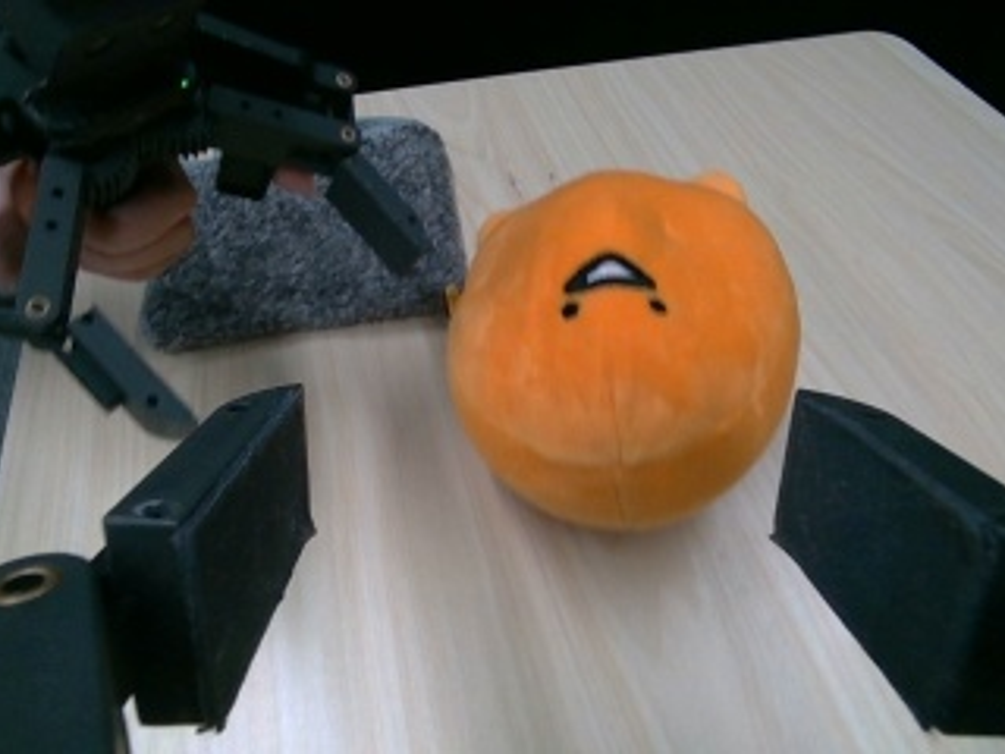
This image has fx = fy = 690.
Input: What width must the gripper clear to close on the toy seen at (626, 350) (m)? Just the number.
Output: 0.114
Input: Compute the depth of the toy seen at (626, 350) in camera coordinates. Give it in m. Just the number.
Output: 0.193
